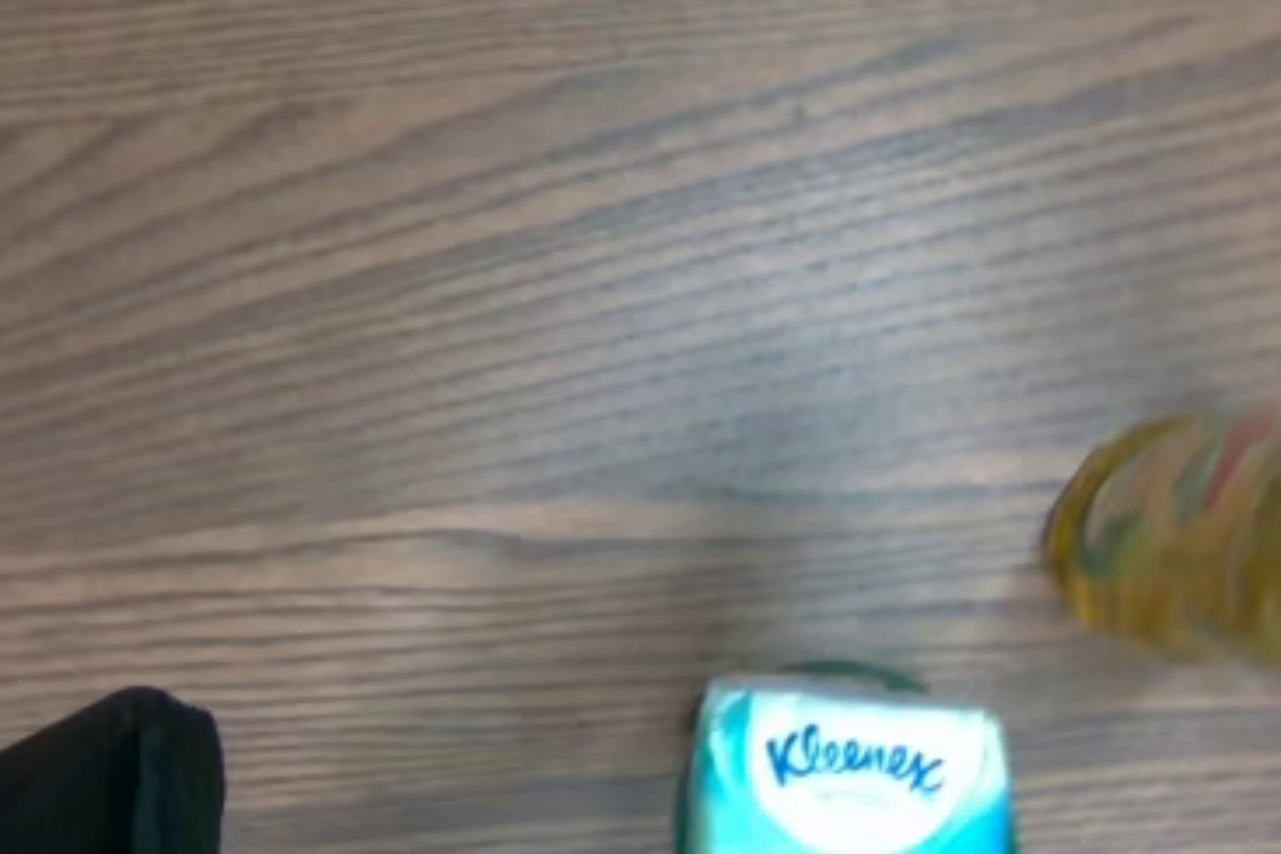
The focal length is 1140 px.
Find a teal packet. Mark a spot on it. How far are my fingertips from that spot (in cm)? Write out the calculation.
Where the fingertips would meet: at (737, 758), depth ≈ 9.5 cm
Teal packet: at (841, 845), depth ≈ 18.6 cm
Ahead = object depth − fingertip depth = 18.6 − 9.5 = 9.1 cm
Right of the fingertips ≈ 1.6 cm
Down from the fingertips ≈ 4.6 cm
Distance = √(ahead² + right² + down²) = √(9.1² + 1.6² + 4.6²) = 10.3 cm
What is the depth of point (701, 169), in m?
0.320
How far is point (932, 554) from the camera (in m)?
0.303
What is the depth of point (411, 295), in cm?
31.3
